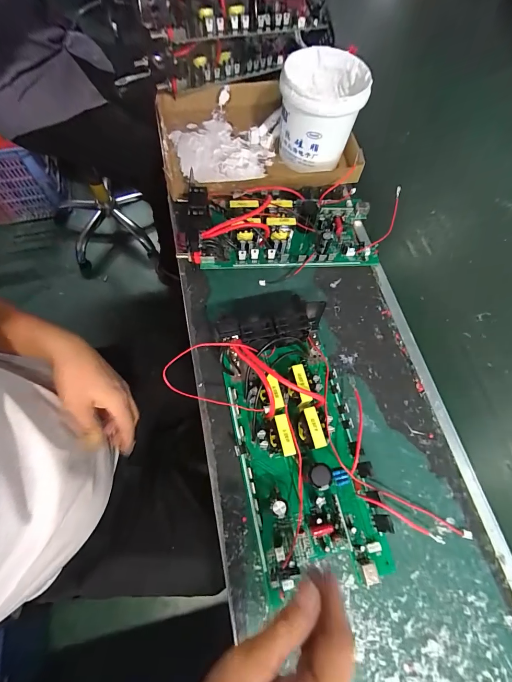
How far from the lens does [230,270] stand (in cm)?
43.2

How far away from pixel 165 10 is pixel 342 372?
0.568 metres

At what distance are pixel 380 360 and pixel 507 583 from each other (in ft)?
0.822

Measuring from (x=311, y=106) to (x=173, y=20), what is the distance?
249mm

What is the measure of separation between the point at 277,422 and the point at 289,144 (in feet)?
1.399

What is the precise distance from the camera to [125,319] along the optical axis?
1.206 meters

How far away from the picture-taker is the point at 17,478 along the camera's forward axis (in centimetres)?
28.1

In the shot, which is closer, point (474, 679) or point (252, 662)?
point (252, 662)

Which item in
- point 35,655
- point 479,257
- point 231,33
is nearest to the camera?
point 231,33

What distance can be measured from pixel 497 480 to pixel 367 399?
572mm

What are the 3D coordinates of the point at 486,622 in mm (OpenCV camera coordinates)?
(218, 267, 291)

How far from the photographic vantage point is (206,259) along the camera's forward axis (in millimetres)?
422

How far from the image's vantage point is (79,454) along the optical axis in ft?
1.101

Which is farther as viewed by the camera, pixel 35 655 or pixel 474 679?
pixel 35 655

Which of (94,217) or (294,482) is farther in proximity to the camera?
(94,217)

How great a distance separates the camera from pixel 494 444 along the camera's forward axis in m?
0.696

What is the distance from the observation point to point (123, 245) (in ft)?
4.242

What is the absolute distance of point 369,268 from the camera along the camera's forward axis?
17.57 inches

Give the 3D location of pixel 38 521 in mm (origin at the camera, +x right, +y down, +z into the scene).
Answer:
(-205, 171, 290)

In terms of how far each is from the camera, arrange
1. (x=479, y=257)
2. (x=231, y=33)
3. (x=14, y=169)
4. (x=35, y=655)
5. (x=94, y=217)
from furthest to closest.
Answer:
(x=94, y=217), (x=14, y=169), (x=35, y=655), (x=479, y=257), (x=231, y=33)

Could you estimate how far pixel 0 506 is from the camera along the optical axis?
0.258m

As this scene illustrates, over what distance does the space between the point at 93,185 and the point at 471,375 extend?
1367 mm

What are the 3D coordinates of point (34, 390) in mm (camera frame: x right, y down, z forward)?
(-250, 56, 347)
